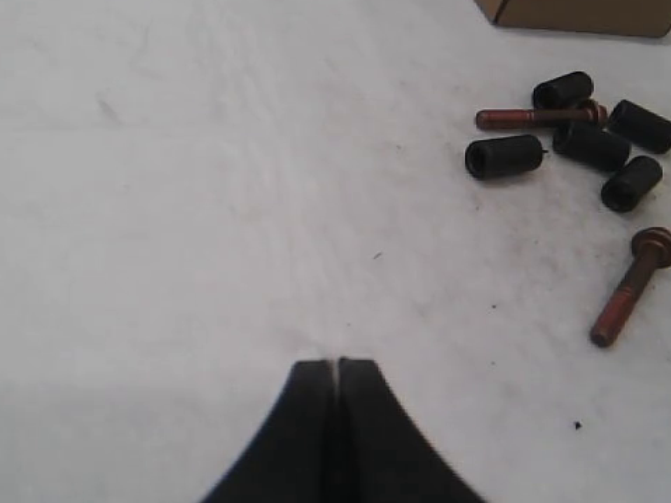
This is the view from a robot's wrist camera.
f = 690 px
What is the depth value of the surface at (x=628, y=262)?
Options: 12 inches | 20 inches | 8 inches
Answer:
12 inches
What is the depth value of the surface at (x=187, y=157)?
Options: 4 inches | 3 inches | 7 inches | 11 inches
Answer:
11 inches
What is the depth value of the surface at (x=76, y=318)?
Options: 14 inches | 23 inches | 8 inches
Answer:
8 inches
What is the depth value of the surface at (x=534, y=108)?
Options: 14 inches | 7 inches | 10 inches
Answer:
14 inches
What is the depth value of the surface at (x=261, y=91)?
Options: 12 inches | 7 inches
Answer:
12 inches
What is the depth value of the surface at (x=234, y=271)?
Options: 6 inches | 16 inches | 9 inches
Answer:
9 inches
